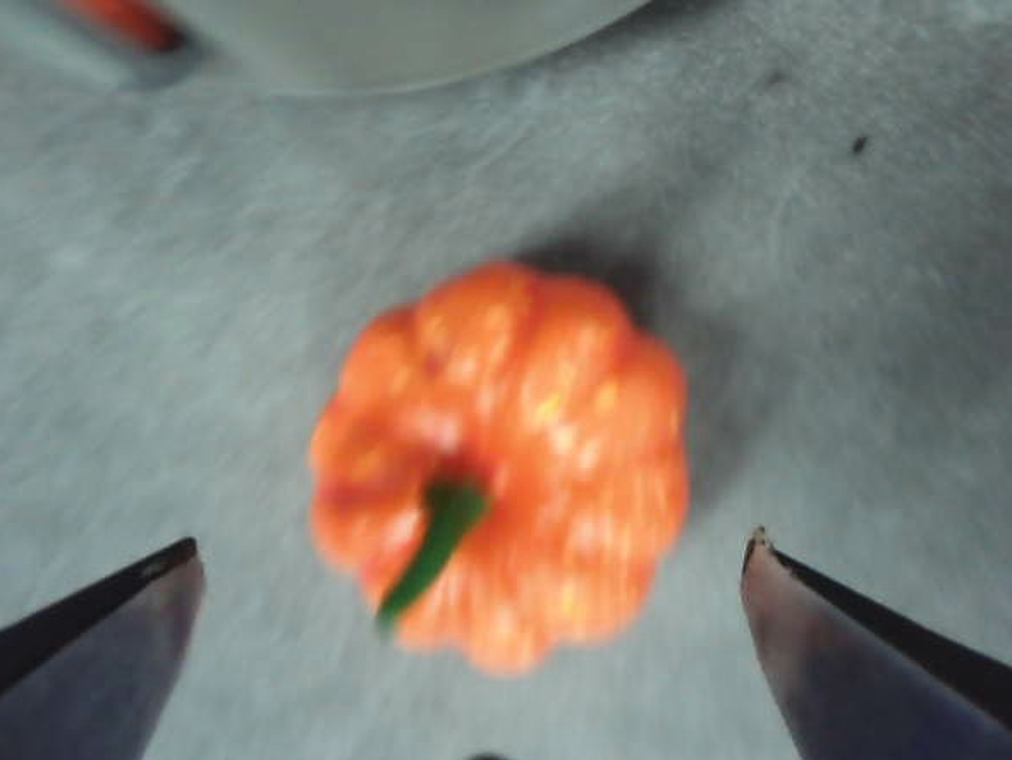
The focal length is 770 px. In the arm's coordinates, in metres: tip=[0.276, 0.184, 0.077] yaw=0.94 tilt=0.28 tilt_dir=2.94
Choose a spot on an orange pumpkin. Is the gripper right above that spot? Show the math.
Orange pumpkin: pixel (499, 463)
Where the gripper would land: (485, 532)
Gap right in the picture ≈ 0.003 m
Gap up in the picture ≈ 0.013 m
Picture right, in the arm's axes = (cos(yaw), sin(yaw)) = (cos(0.94), sin(0.94)) = (0.590, 0.808)
Picture up, in the arm's axes = (-sin(yaw), cos(yaw)) = (-0.808, 0.590)
Move = gap right · picture right + gap up · picture up = 0.003 · (0.590, 0.808) + 0.013 · (-0.808, 0.590) = (-0.009, 0.010) m
Goal = tip + move = (0.276, 0.184) + (-0.009, 0.010) = (0.267, 0.194) m
Distance to move = √((-0.009)² + 0.010²) = 0.013 m
Lined up (within 0.02 m)? 0.013 < 0.02, so yes
